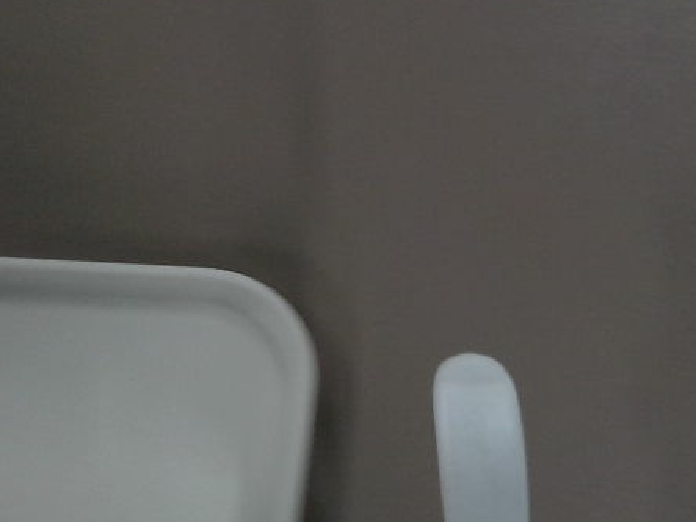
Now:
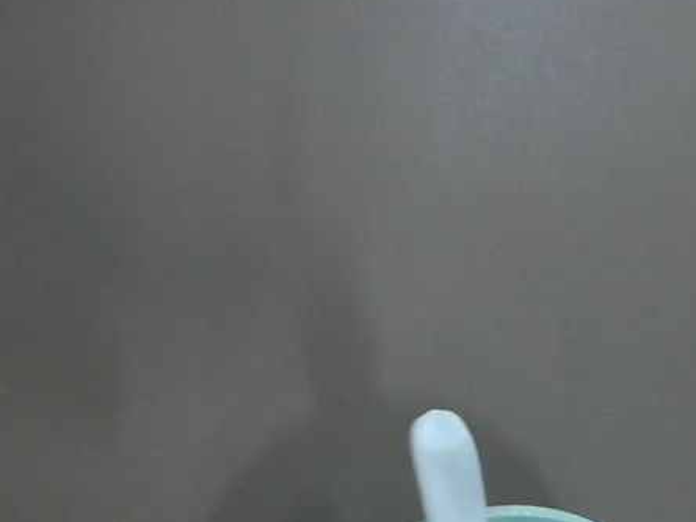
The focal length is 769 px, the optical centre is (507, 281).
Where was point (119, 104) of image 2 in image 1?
out of view
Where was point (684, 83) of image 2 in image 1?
out of view
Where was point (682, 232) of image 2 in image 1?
out of view
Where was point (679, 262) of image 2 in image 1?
out of view
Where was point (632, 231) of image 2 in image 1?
out of view
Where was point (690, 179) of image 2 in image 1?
out of view
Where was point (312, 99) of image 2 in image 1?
out of view
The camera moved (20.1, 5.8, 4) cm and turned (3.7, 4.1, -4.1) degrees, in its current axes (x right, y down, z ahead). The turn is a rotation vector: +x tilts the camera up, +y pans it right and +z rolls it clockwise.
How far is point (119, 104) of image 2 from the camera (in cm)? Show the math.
In image 1: out of view, so can't triangulate
Depth by eye ~ 24.6 cm
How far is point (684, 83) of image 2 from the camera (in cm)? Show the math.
In image 1: out of view, so can't triangulate
Depth by eye ~ 29.2 cm
